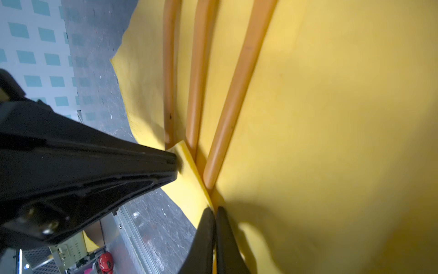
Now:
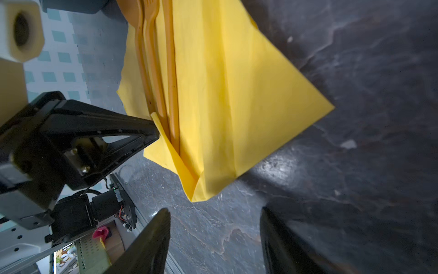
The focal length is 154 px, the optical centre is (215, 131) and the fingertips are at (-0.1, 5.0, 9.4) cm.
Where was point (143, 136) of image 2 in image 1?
[155, 179]
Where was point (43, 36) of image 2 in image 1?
out of view
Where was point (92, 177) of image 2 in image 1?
[60, 237]
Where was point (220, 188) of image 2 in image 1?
out of view
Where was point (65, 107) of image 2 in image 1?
[8, 128]
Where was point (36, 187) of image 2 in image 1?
out of view
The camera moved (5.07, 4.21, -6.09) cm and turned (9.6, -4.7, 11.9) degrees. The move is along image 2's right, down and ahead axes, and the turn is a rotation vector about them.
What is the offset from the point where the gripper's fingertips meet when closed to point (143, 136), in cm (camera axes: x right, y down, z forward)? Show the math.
In image 1: (155, 179)
Lens distortion: small
Corrected for the turn = (155, 179) rotated by (-9.6, 4.7, -11.9) degrees = (179, 218)
Disparity in y = 218 − 136 = 82 px
Pixels from centre = 218 − 131 = 87 px
Depth = (focal length × move down − pixels from centre × move ahead) / disparity = (154 × 4.21 − 87 × (-6.09)) / 82 = (648.34 − (-529.83)) / 82 = 1178.17 / 82 = 14.4 cm
Right of the camera = (x − centre x) × depth / focal length = (143 − 215) × 14.4 / 154 = -6.7 cm
Down from the camera = (y − centre y) × depth / focal length = (136 − 131) × 14.4 / 154 = 0.5 cm
From the fingertips = (right, down, depth) − fingertips = (-6.7, 0.5, 14.4) − (-0.1, 5.0, 9.4) = (-6.6, -4.5, 5.0) cm
Would closing now pinch that exact spot? no
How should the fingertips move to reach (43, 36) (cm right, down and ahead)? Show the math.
In image 1: out of view, so can't triangulate
Depth by eye ≈ 10.5 cm
Right of the camera ≈ -11.8 cm
Down from the camera ≈ -6.1 cm
From the fingertips = (right, down, depth) − fingertips = (-11.8, -6.1, 10.5) − (-0.1, 5.0, 9.4) = (-11.7, -11.1, 1.1) cm
Would closing now pinch that exact spot? no
